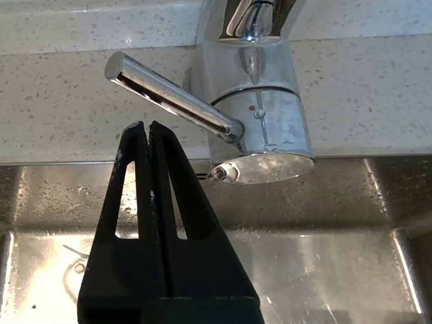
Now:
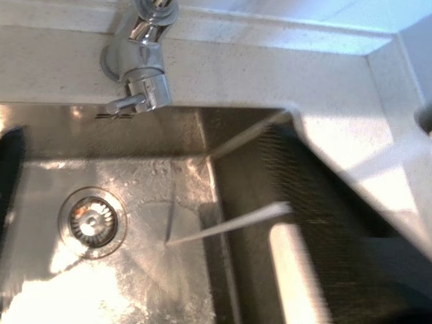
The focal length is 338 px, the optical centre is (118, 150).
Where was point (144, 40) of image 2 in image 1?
[250, 35]
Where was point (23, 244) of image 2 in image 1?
out of view
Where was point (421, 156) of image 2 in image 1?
out of view
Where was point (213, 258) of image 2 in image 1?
out of view
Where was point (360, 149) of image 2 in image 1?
out of view
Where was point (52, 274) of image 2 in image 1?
out of view
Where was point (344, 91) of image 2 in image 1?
out of view
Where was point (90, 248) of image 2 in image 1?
out of view
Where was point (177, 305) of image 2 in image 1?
out of view
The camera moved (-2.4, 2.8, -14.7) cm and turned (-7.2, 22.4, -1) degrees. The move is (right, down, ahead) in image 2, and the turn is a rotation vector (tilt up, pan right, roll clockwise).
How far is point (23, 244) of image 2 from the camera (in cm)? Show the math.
Same point in image 1: out of view, so can't triangulate
Depth by eye ≈ 53.3 cm
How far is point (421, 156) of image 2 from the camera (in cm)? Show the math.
Same point in image 1: out of view, so can't triangulate
Depth by eye ≈ 45.9 cm
